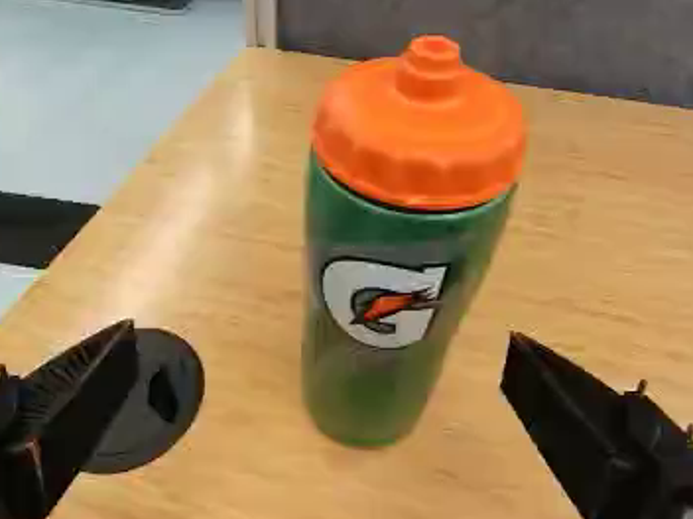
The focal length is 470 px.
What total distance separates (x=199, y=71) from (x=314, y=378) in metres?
2.053

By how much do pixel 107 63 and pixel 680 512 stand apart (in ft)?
7.816

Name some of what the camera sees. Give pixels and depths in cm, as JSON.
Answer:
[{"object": "orange lid", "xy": [422, 134], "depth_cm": 13.5}]

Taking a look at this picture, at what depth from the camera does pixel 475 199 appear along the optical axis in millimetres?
141

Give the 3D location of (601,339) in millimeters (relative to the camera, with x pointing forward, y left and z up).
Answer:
(342, -178, -55)

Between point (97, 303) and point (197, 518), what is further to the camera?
point (97, 303)

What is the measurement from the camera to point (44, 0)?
8.008ft

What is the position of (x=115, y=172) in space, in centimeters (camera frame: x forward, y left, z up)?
(151.0, 78.0, 29.4)

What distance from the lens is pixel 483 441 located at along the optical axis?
0.942 ft

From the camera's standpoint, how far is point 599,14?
0.557 m

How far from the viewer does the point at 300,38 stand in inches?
26.04

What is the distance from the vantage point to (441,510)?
0.260 m

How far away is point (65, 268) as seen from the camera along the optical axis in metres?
0.352

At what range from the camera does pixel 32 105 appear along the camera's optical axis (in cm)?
173.3

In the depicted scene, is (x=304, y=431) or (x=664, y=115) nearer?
(x=304, y=431)

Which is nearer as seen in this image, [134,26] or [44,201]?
[44,201]

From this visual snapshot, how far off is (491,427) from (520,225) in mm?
192

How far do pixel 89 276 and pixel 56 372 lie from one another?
0.233 metres
